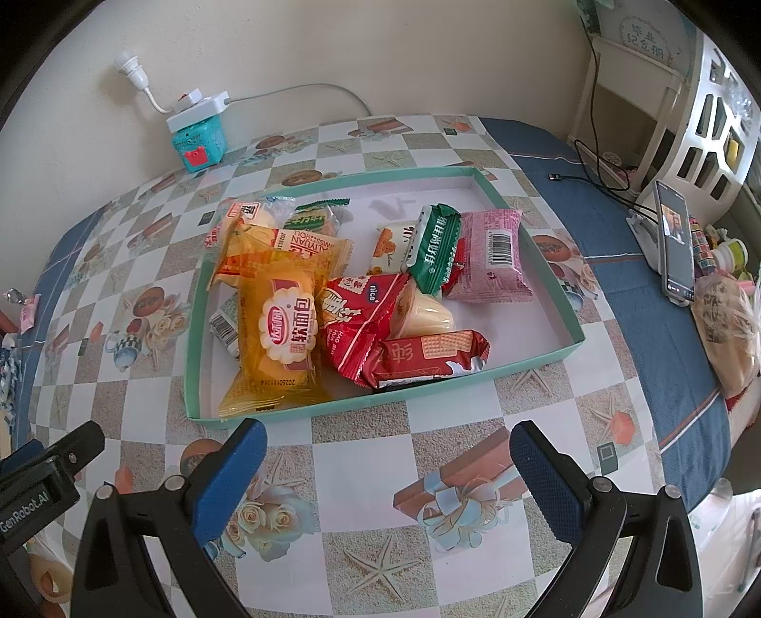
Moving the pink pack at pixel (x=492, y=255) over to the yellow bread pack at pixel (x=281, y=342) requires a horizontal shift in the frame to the left.
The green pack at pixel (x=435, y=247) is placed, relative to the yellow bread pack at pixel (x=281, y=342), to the right in this shot.
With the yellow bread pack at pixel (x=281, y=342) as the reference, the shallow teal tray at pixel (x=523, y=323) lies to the right in the picture.
